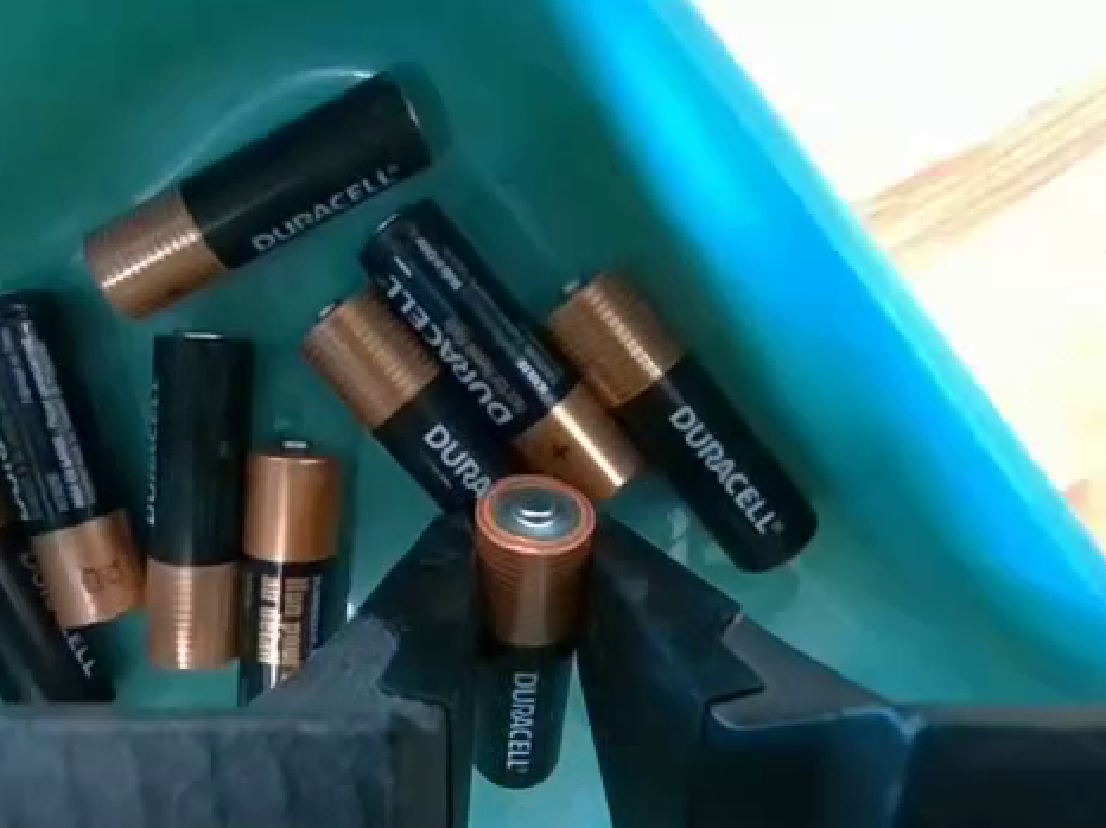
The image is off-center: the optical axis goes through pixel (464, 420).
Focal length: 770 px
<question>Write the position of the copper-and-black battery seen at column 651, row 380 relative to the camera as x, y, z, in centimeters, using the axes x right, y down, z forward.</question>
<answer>(2.5, -0.5, 10.4)</answer>
